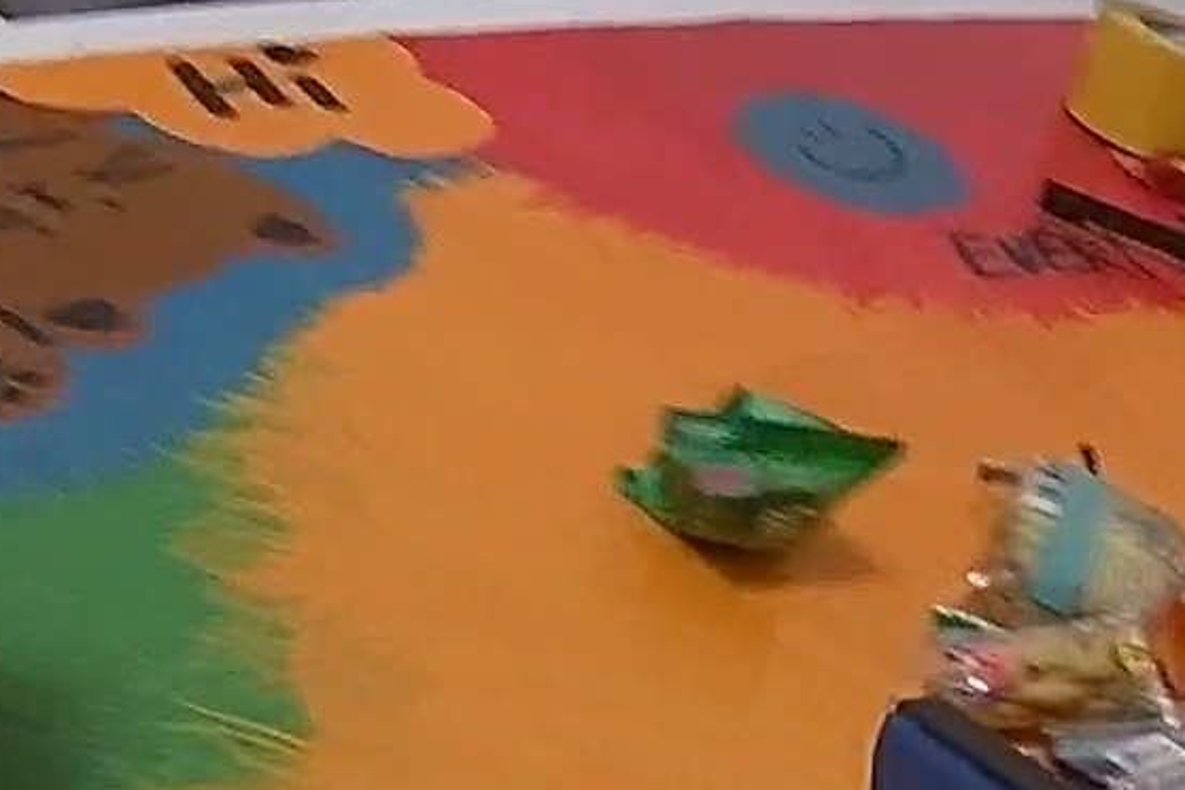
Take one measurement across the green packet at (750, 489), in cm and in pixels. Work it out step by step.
True size: about 3.6 cm
Opposite edges: (731, 549), (780, 402)
Apparent size = sqrt((780 - 731)^2 + (549 - 402)^2) = 155 px
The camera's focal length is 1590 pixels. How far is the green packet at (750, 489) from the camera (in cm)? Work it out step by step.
Depth = focal length * true size / apparent size = 1590 * 3.6 / 155 = 36.9 cm
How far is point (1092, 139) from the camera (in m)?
0.637
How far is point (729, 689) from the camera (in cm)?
33.8
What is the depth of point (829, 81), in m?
0.628
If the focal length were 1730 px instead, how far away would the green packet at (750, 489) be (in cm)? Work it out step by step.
Depth = focal length * true size / apparent size = 1730 * 3.6 / 155 = 40.2 cm
